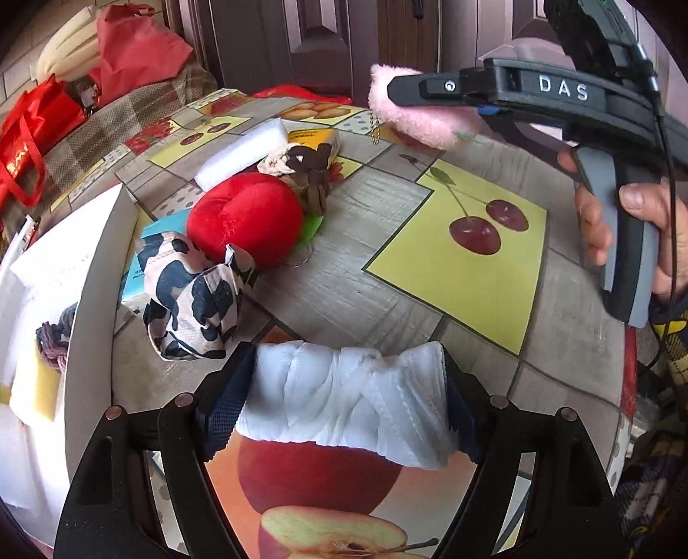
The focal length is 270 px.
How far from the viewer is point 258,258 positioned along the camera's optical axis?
0.130 meters

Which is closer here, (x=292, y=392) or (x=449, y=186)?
(x=292, y=392)

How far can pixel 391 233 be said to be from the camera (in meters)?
0.171

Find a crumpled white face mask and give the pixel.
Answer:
[348,401]

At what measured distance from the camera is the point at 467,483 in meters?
0.080

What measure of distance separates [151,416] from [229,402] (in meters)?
0.029

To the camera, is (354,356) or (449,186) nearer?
(354,356)

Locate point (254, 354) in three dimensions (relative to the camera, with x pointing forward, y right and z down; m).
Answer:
(0.105, -0.038, 0.031)

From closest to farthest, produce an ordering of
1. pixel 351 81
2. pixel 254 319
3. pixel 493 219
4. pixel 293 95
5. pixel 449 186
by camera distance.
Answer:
pixel 254 319 → pixel 493 219 → pixel 449 186 → pixel 351 81 → pixel 293 95

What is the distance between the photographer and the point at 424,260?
0.156m

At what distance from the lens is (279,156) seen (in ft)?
0.546

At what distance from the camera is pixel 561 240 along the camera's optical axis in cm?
16.5

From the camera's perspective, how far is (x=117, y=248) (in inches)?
6.17

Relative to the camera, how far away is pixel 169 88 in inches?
17.35

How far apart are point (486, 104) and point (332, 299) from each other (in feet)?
0.411

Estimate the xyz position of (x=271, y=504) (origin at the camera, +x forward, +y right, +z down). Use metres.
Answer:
(0.078, -0.030, 0.093)

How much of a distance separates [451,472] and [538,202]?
23.1cm

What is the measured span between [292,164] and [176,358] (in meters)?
0.131
